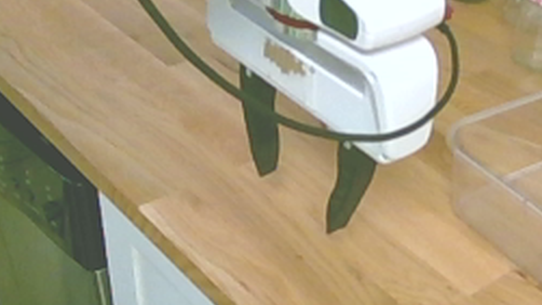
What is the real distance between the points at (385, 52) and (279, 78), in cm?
11.3
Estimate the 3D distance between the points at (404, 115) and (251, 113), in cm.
16.9
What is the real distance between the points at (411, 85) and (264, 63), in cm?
13.1
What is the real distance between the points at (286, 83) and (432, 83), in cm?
11.3
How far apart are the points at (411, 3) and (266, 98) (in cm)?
17.1
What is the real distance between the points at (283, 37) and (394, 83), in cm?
10.7
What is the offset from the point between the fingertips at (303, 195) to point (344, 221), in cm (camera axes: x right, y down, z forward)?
3.3, 1.9, -3.1
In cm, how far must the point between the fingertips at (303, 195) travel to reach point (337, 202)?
5.9
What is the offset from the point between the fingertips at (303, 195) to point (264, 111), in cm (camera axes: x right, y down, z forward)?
-2.7, -6.2, -2.0
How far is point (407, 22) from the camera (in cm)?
49.1
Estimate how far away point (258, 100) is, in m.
0.628
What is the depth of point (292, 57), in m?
0.564
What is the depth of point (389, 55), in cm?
49.8
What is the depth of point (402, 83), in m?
0.504
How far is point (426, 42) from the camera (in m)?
0.516
